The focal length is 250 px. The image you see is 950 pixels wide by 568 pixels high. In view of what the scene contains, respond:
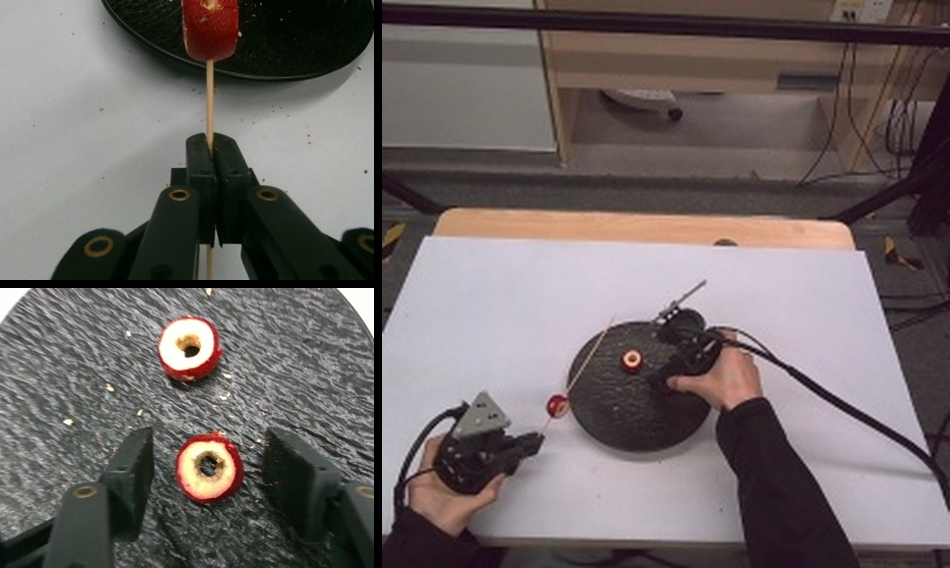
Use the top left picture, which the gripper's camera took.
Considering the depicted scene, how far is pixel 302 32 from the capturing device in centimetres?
18.6

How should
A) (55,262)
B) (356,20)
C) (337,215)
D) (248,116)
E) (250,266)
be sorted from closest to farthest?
(250,266) → (55,262) → (337,215) → (248,116) → (356,20)

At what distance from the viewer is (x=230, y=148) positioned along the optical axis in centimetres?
9.1

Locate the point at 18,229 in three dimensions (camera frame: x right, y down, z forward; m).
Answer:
(-0.076, 0.040, 0.112)

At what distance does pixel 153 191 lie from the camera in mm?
128

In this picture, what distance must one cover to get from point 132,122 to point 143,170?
30mm

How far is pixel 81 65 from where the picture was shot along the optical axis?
16.3 centimetres

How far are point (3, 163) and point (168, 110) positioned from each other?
91 mm

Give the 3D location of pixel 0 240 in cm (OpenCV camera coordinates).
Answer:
(-8.2, 4.4, 11.0)

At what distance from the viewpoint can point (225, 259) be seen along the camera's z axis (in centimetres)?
10.5

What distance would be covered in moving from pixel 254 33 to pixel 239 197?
14.6cm

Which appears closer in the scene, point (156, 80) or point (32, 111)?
point (32, 111)

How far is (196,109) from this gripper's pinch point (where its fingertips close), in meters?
0.050

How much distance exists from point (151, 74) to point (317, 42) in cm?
11.7

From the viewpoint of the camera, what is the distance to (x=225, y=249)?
104 mm

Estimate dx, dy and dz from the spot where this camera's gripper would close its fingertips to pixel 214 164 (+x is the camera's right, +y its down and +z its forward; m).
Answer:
(0.002, 0.001, -0.022)

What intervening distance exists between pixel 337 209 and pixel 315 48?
107 mm

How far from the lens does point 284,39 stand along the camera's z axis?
18.0 cm

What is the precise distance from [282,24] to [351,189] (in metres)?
0.126

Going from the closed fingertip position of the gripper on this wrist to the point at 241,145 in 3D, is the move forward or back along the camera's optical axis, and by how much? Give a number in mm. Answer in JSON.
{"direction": "forward", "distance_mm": 33}

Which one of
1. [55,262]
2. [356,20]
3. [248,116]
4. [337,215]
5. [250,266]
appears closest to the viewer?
[250,266]

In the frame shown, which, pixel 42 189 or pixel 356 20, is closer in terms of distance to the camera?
pixel 42 189

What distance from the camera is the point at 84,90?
153mm

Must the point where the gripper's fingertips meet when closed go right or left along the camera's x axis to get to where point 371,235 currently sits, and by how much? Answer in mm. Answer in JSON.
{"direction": "right", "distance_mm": 35}

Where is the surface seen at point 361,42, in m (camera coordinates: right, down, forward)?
(0.117, -0.066, 0.171)

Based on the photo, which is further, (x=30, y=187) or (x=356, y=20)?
(x=356, y=20)

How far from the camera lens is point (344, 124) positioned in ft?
0.535
